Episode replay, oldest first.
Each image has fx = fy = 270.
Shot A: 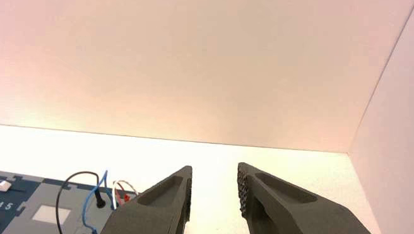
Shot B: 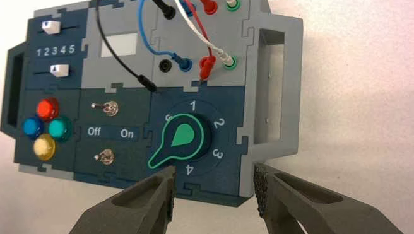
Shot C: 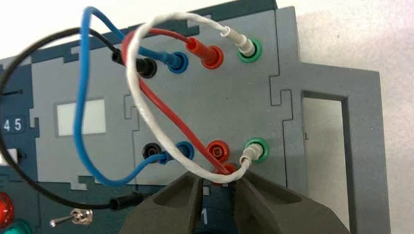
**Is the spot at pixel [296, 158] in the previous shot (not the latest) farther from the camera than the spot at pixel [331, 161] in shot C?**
yes

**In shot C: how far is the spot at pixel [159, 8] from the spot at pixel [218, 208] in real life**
207 millimeters

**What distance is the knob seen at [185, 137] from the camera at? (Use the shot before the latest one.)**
234 millimeters

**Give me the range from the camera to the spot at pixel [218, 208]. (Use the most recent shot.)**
158 millimeters

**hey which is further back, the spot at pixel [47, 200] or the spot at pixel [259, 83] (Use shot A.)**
the spot at pixel [259, 83]

